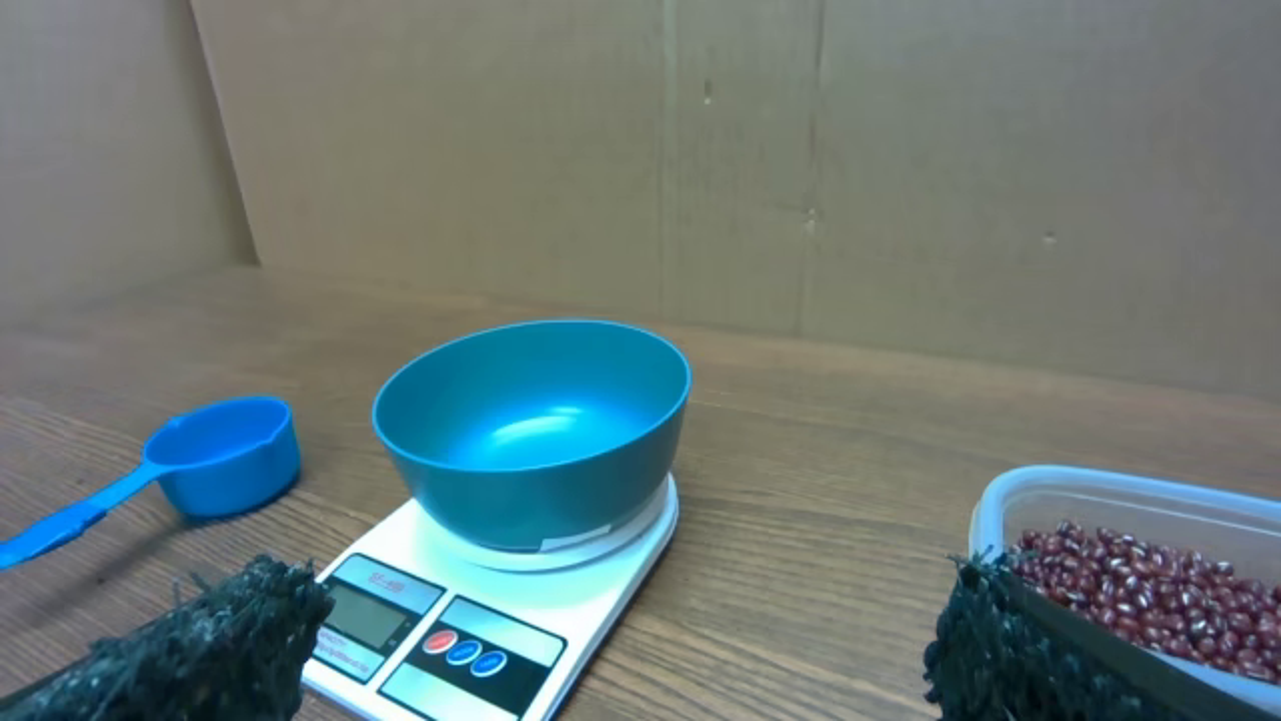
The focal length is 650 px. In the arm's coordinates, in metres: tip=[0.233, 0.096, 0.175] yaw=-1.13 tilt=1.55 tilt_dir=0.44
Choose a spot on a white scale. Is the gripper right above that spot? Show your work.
White scale: pixel (465, 629)
Spot straight below the gripper: below the image
Gap right in the image ≈ -0.087 m
Gap up in the image ≈ 0.147 m
Image right, in the arm's axes = (cos(yaw), sin(yaw)) = (cos(-1.13), sin(-1.13)) = (0.427, -0.904)
Image up, in the arm's axes = (-sin(yaw), cos(yaw)) = (0.904, 0.427)
Move = gap right × image right + gap up × image up = -0.087 × (0.427, -0.904) + 0.147 × (0.904, 0.427) = (0.096, 0.141) m
Target = tip + move = (0.233, 0.096) + (0.096, 0.141) = (0.329, 0.237) m
Length of the move = √(0.096² + 0.141²) = 0.171 m
Lined up (within 0.02 m)? 0.171 ≥ 0.02, so no
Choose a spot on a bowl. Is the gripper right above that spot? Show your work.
Bowl: pixel (527, 417)
Spot straight below the gripper: below the image
Gap right in the image ≈ -0.078 m
Gap up in the image ≈ 0.292 m
Image right, in the arm's axes = (cos(yaw), sin(yaw)) = (cos(-1.13), sin(-1.13)) = (0.427, -0.904)
Image up, in the arm's axes = (-sin(yaw), cos(yaw)) = (0.904, 0.427)
Move = gap right × image right + gap up × image up = -0.078 × (0.427, -0.904) + 0.292 × (0.904, 0.427) = (0.231, 0.195) m
Target = tip + move = (0.233, 0.096) + (0.231, 0.195) = (0.464, 0.291) m
Length of the move = √(0.231² + 0.195²) = 0.302 m
Lined up (within 0.02 m)? 0.302 ≥ 0.02, so no
